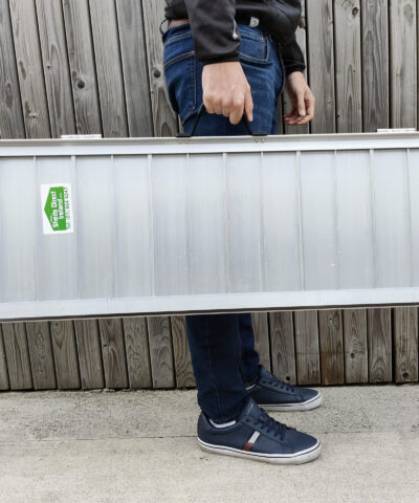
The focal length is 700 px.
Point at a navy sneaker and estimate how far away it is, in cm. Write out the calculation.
Location: (258, 438)
Edge pixels: (198, 429), (321, 447)
Span in pixels = √((321 − 198)² + (447 − 429)²) = 124 px
True span ≈ 30.0 cm
Depth = focal length × true span / span in pixels = 700 × 30.0 / 124 = 169.4 cm
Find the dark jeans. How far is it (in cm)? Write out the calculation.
Location: (223, 332)
Edge pixels: (223, 420), (239, 24)
Span in pixels = √((239 − 223)² + (420 − 24)²) = 396 px
True span ≈ 94.0 cm
Depth = focal length × true span / span in pixels = 700 × 94.0 / 396 = 166.2 cm
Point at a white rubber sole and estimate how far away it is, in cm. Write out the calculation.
Location: (265, 457)
Edge pixels: (202, 450), (316, 457)
Span in pixels = √((316 − 202)² + (457 − 450)²) = 114 px
True span ≈ 27.2 cm
Depth = focal length × true span / span in pixels = 700 × 27.2 / 114 = 167.0 cm
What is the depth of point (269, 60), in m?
1.641
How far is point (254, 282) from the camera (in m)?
1.565
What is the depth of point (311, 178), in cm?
156.8
